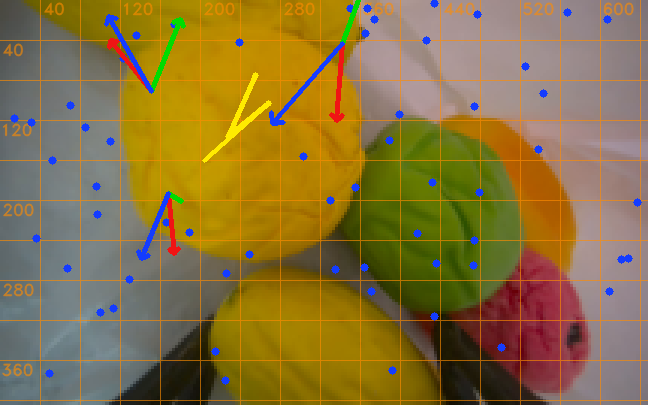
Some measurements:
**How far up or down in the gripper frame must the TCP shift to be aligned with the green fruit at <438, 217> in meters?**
Just 0.050 m up.

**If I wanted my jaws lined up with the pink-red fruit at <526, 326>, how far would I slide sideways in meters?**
About 0.081 m right.

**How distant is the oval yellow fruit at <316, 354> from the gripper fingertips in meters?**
I'd put it at 0.029 m.

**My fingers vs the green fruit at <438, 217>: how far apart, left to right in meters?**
0.037 m right, roughly.

